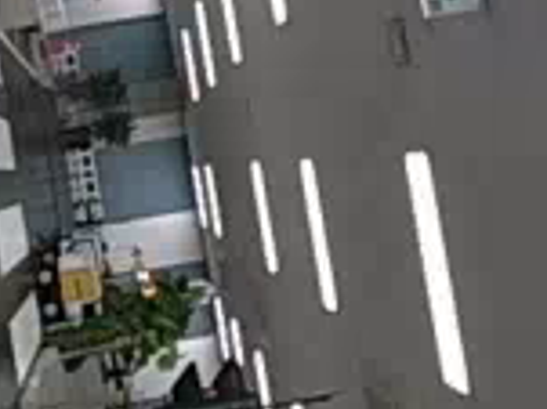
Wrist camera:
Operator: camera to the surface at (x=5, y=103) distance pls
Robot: 8.27 m
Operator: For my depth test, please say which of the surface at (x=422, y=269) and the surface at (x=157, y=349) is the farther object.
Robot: the surface at (x=157, y=349)
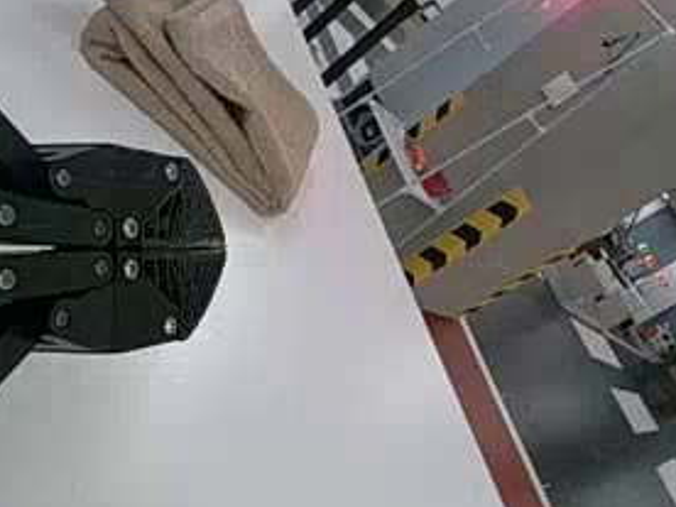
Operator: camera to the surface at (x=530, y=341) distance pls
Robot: 4.27 m
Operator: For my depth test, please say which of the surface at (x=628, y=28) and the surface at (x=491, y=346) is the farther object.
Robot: the surface at (x=491, y=346)
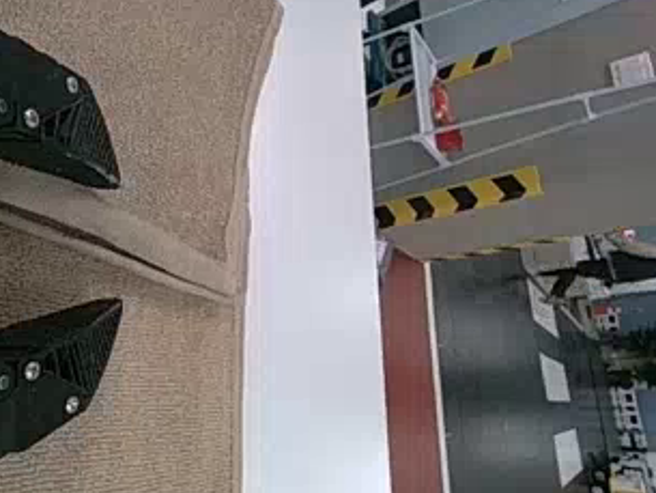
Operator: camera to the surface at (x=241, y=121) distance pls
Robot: 0.31 m
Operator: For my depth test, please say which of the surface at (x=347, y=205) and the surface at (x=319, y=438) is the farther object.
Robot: the surface at (x=347, y=205)
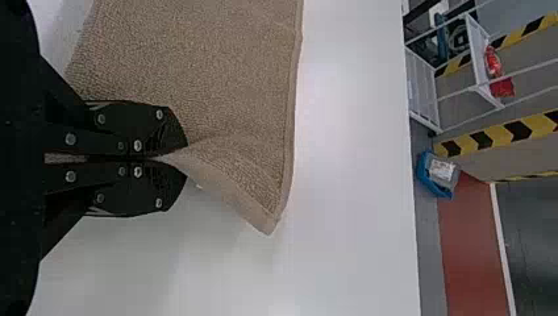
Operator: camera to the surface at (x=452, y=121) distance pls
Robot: 1.94 m
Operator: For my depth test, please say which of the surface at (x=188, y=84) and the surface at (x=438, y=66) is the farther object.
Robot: the surface at (x=438, y=66)
